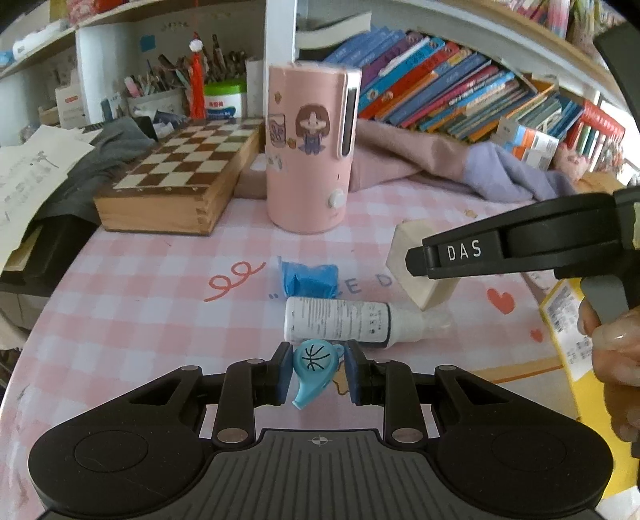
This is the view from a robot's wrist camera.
From this photo, how wide is the white bottle located at (383, 325)?
0.028 metres.
Which is farther from the spot the photo was taken from, the wooden chessboard box located at (179, 188) or the purple cloth located at (496, 176)?
The purple cloth.
